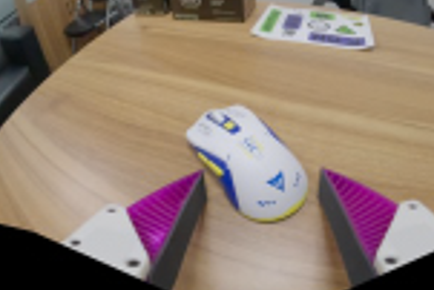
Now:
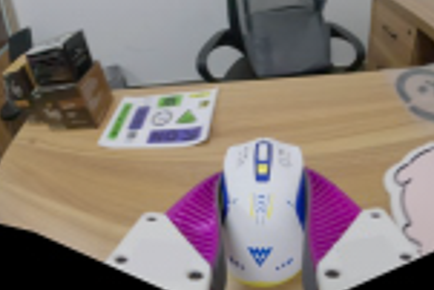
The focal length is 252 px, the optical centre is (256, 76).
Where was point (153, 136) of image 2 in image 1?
[314, 36]
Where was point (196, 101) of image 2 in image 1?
[350, 21]
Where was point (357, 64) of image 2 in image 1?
out of view
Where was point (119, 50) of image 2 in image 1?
out of view
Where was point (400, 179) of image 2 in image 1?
out of view
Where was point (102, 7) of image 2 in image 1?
out of view
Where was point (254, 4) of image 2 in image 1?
out of view
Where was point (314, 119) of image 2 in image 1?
out of view
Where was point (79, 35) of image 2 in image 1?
out of view
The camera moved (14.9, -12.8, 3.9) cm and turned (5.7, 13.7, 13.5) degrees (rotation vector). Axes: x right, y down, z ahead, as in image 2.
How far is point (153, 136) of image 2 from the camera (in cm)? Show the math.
In image 1: (314, 36)
Lens distortion: too large to triangulate
Depth ~ 36.8 cm
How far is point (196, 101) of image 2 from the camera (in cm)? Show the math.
In image 1: (350, 21)
Lens distortion: too large to triangulate
Depth ~ 43.8 cm
